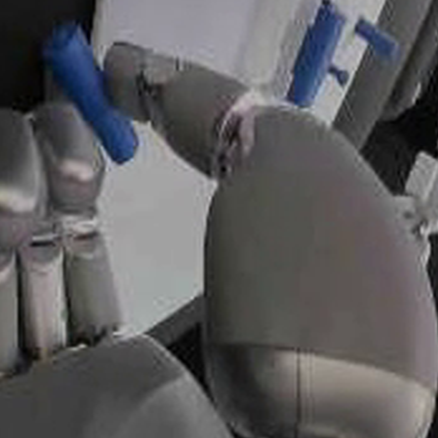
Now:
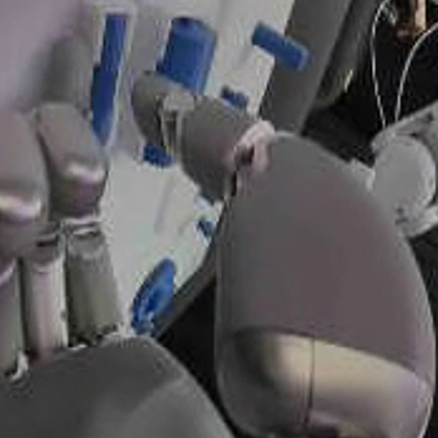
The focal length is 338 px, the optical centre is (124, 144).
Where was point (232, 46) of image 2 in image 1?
[342, 28]
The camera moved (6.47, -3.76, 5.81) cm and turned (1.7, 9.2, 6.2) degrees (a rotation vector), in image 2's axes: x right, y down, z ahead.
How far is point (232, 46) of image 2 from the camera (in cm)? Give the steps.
Match in image 1: (342, 28)
Lens distortion: too large to triangulate
Depth by eye ≈ 23.8 cm
